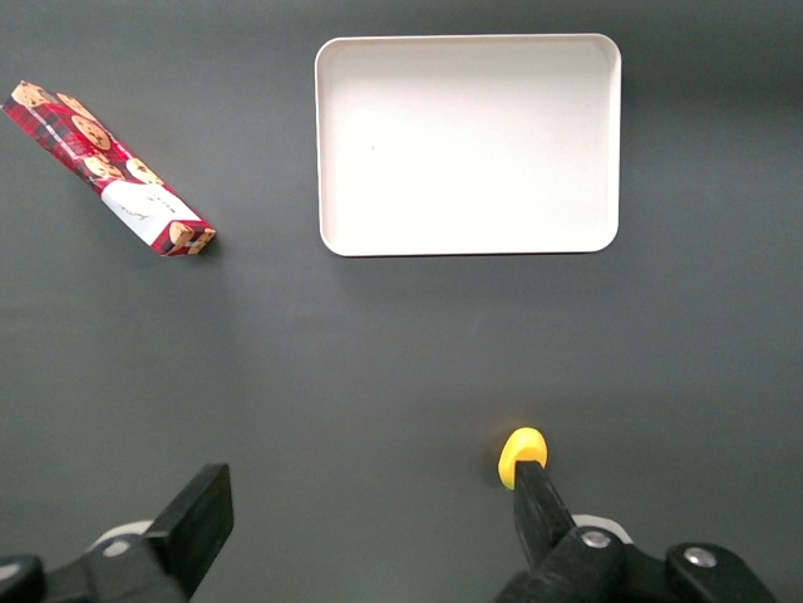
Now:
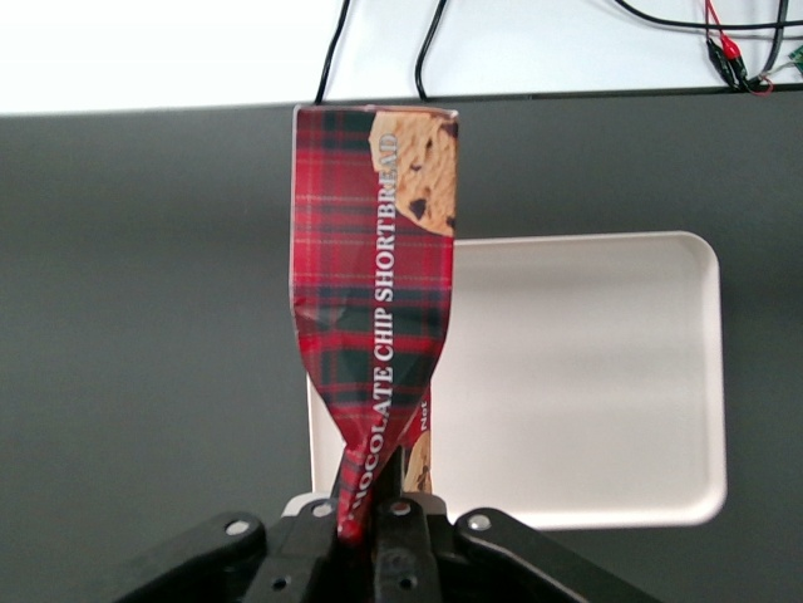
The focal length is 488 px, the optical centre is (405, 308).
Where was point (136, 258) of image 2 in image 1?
[184, 46]
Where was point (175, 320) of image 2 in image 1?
[215, 96]
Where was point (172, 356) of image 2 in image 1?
[213, 124]
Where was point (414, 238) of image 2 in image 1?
out of view
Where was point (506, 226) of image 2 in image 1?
[468, 27]
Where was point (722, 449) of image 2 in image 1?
[623, 201]
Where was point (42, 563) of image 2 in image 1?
[116, 283]
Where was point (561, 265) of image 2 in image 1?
[509, 58]
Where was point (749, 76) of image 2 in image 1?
out of view
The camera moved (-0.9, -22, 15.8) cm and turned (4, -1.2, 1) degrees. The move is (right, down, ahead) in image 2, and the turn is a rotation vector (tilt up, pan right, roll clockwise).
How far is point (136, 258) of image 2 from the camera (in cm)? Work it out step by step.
In image 1: (184, 46)
Lens distortion: small
With the camera's turn undone = (184, 46) rotated by (-4, 1.2, -1) degrees = (199, 94)
Parallax in y = 94 - 258 = -164 px
Pixels from centre = 94 - 308 = -214 px
Depth = (focal length * move down - pixels from centre * move ahead) / parallax = (488 * (-22) - (-214) * 15.8) / (-164) = (-10736 - (-3381.2)) / (-164) = -7354.8 / (-164) = 44.8 cm
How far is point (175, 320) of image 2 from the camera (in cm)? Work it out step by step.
In image 1: (215, 96)
Lens distortion: small
With the camera's turn undone = (215, 96) rotated by (-4, 1.2, -1) degrees = (228, 140)
Parallax in y = 140 - 320 = -180 px
Pixels from centre = 140 - 308 = -168 px
Depth = (focal length * move down - pixels from centre * move ahead) / parallax = (488 * (-22) - (-168) * 15.8) / (-180) = (-10736 - (-2654.4)) / (-180) = -8081.6 / (-180) = 44.9 cm
